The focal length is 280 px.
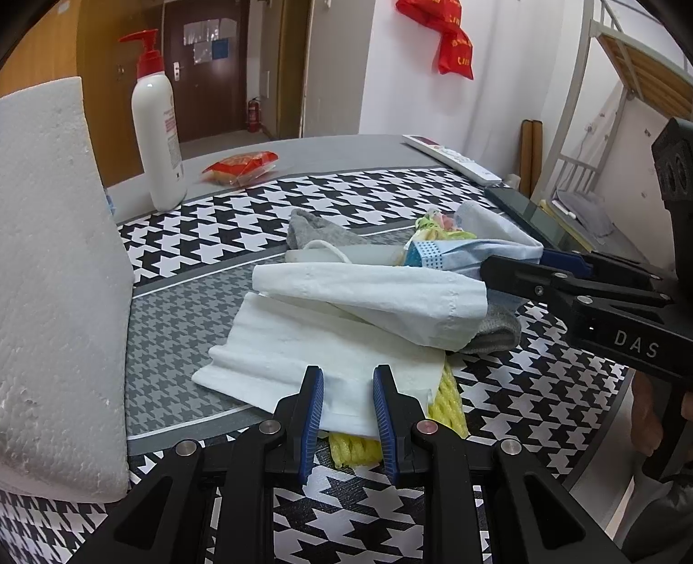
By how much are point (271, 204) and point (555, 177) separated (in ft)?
5.145

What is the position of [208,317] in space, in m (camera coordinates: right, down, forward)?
(-0.085, 0.021, 0.156)

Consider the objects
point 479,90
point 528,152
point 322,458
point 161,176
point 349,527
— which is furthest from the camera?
point 528,152

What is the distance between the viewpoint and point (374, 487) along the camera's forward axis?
9.8cm

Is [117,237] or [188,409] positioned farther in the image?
[117,237]

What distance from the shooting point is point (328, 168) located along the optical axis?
1.069ft

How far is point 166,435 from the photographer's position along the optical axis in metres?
0.102

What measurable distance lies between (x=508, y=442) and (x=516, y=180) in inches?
88.31

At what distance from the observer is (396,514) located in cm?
8.9

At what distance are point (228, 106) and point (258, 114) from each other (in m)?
0.435

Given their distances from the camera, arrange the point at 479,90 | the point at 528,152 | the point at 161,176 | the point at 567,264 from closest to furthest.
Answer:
the point at 567,264 < the point at 161,176 < the point at 479,90 < the point at 528,152

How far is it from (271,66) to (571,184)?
9.251 ft

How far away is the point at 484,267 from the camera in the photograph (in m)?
0.130

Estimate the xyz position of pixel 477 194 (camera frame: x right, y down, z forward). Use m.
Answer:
(0.172, -0.119, 0.330)

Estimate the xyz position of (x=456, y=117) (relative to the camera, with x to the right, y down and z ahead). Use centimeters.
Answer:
(63.1, -96.3, 132.7)

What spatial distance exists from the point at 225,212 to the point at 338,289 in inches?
6.88

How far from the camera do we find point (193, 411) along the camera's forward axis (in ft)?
0.374

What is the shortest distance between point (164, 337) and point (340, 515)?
0.138 metres

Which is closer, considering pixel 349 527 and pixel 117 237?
pixel 349 527

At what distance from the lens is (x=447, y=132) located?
1387 millimetres

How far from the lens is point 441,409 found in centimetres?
11.6

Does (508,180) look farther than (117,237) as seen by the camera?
Yes

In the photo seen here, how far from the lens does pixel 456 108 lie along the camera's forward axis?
1.285m
